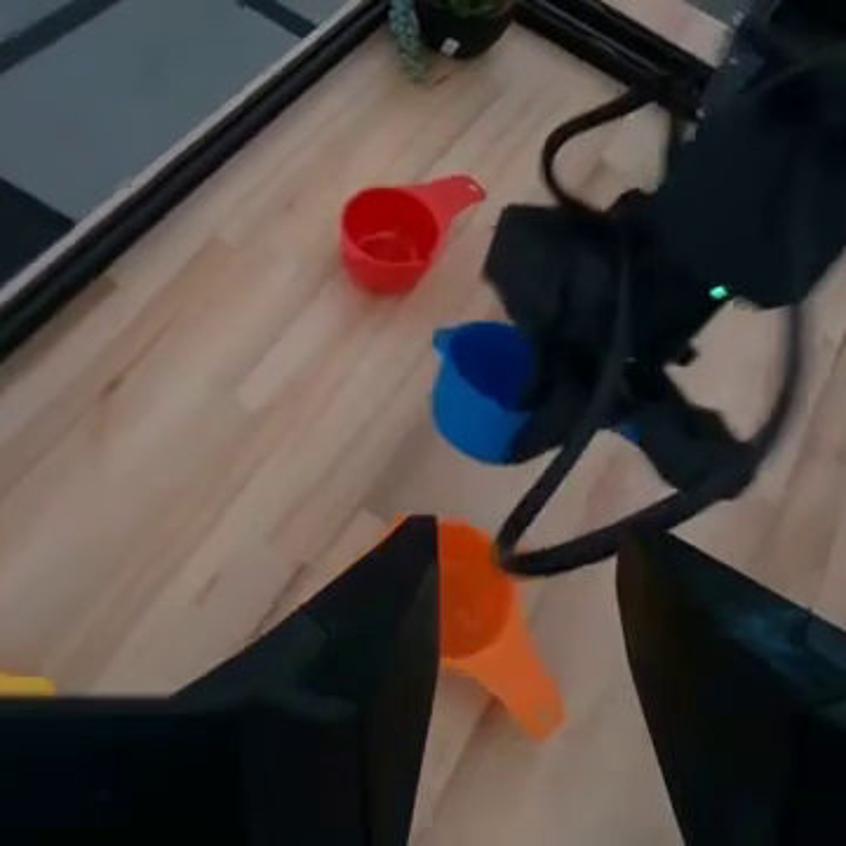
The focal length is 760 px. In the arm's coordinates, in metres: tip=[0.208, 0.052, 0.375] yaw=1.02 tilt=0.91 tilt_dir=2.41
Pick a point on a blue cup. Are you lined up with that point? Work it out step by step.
Blue cup: pixel (482, 348)
Where the gripper would land if lowered vertically: (343, 802)
Gap right in the image: about 0.047 m
Gap up in the image: about 0.216 m
Image right, in the arm's axes = (cos(yaw), sin(yaw)) = (cos(1.02), sin(1.02)) = (0.523, 0.852)
Image up, in the arm's axes = (-sin(yaw), cos(yaw)) = (-0.852, 0.523)
Move = gap right * image right + gap up * image up = 0.047 * (0.523, 0.852) + 0.216 * (-0.852, 0.523) = (-0.159, 0.153) m
Target = tip + move = (0.208, 0.052) + (-0.159, 0.153) = (0.049, 0.205) m
Distance to move = sqrt((-0.159)^2 + 0.153^2) = 0.221 m
Lined up (within 0.02 m)? 0.221 >= 0.02, so no
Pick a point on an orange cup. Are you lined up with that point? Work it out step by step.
Orange cup: pixel (487, 654)
Where the gripper would land if lowered vertically: (343, 802)
Gap right in the image: about 0.073 m
Gap up in the image: about 0.074 m
Image right, in the arm's axes = (cos(yaw), sin(yaw)) = (cos(1.02), sin(1.02)) = (0.523, 0.852)
Image up, in the arm's axes = (-sin(yaw), cos(yaw)) = (-0.852, 0.523)
Move = gap right * image right + gap up * image up = 0.073 * (0.523, 0.852) + 0.074 * (-0.852, 0.523) = (-0.025, 0.101) m
Target = tip + move = (0.208, 0.052) + (-0.025, 0.101) = (0.183, 0.153) m
Distance to move = sqrt((-0.025)^2 + 0.101^2) = 0.104 m
Lined up (within 0.02 m)? 0.104 >= 0.02, so no
